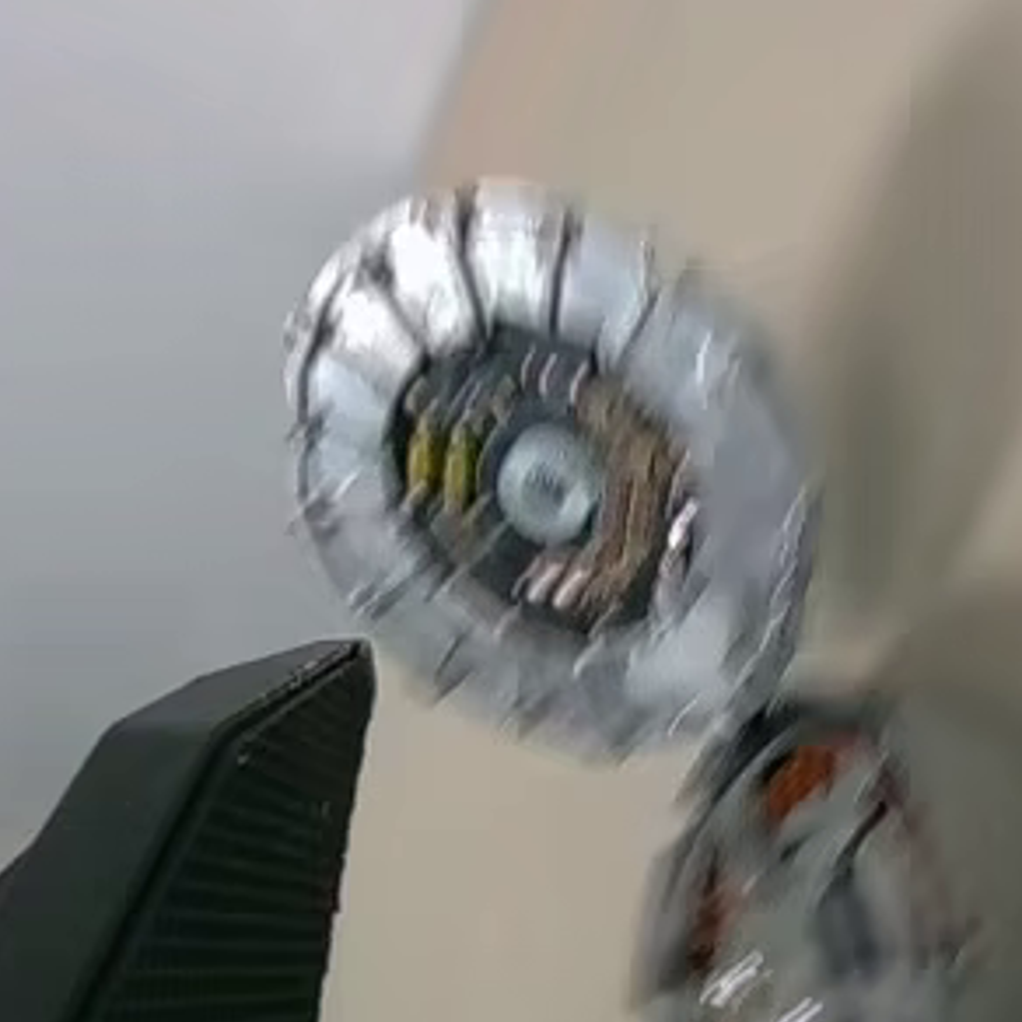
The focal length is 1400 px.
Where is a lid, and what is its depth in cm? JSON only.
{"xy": [540, 449], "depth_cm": 21.8}
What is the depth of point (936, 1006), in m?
0.165
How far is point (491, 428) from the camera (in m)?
0.219
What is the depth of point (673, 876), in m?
0.235
